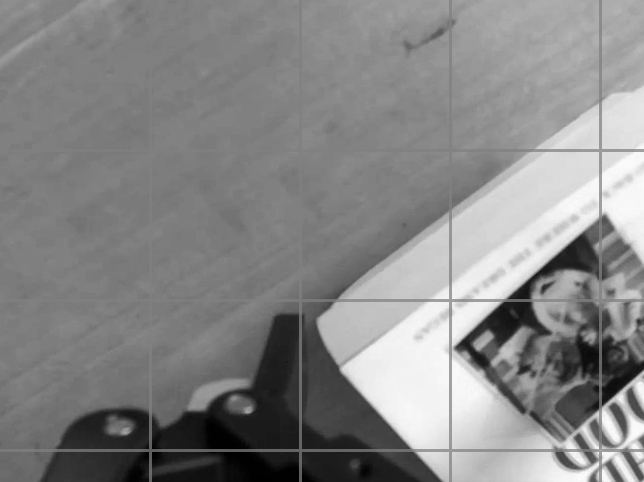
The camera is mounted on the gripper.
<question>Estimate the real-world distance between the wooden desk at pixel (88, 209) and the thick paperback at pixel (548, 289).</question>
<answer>4.5 in</answer>
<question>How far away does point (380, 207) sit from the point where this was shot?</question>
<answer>7.5 in</answer>
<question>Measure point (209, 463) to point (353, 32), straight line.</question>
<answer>4.2 in</answer>
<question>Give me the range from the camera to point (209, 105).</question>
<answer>6.5 in</answer>
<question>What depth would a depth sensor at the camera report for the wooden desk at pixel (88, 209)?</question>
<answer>6.6 in</answer>
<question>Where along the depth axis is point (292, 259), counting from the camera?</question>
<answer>7.5 in</answer>
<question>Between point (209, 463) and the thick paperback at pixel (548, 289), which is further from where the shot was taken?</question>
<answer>The thick paperback at pixel (548, 289)</answer>
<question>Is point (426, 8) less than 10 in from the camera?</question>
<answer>Yes</answer>
